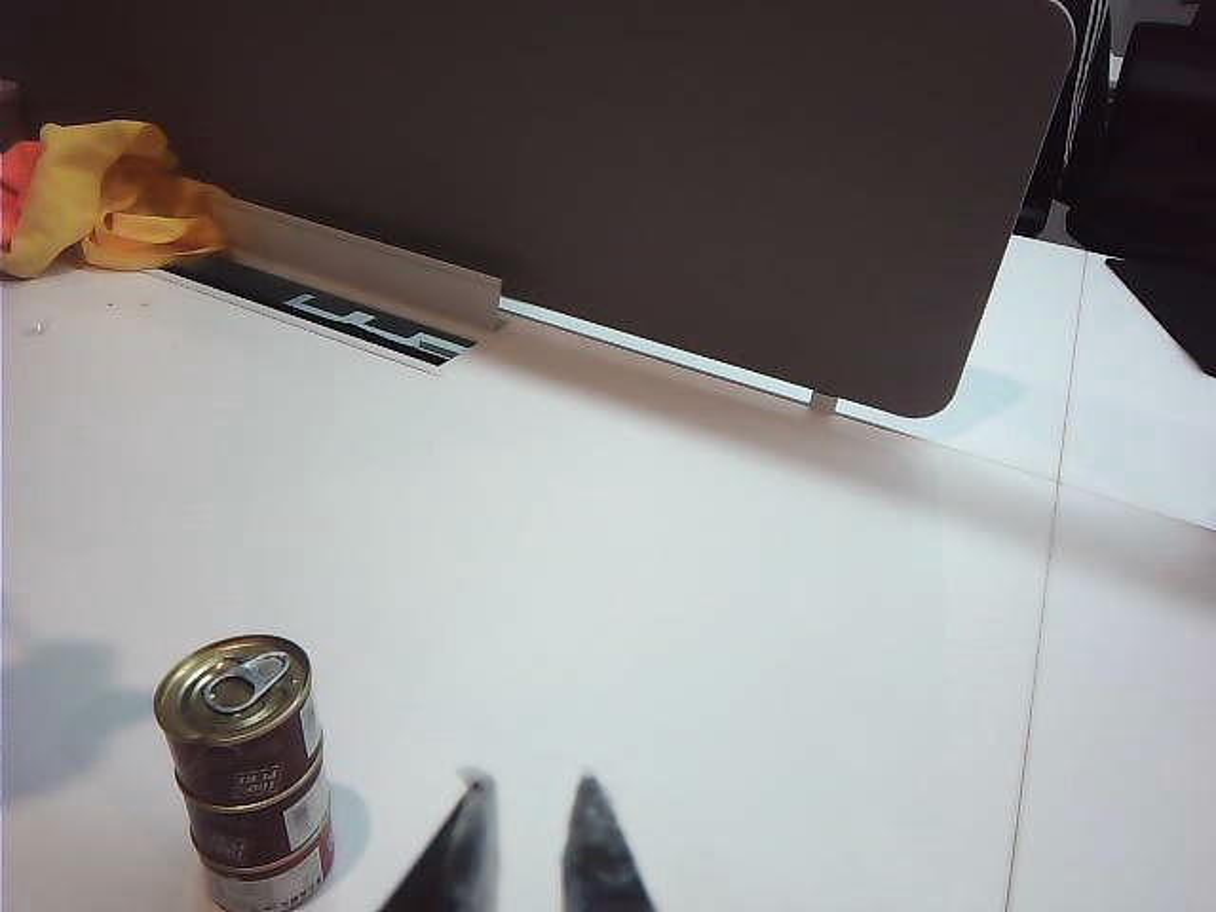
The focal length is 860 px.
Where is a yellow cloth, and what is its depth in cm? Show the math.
Location: (107, 194)
Opposite edges: (105, 123), (113, 267)
Size in pixels = sqrt((113 - 105)^2 + (267 - 123)^2) = 144 px
Actual size ≈ 14.2 cm
Distance from the camera = focal length * actual size / size in pixels = 860 * 14.2 / 144 = 84.8 cm
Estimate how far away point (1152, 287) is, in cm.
112.7
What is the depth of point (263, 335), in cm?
79.1
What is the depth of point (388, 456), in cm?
64.8
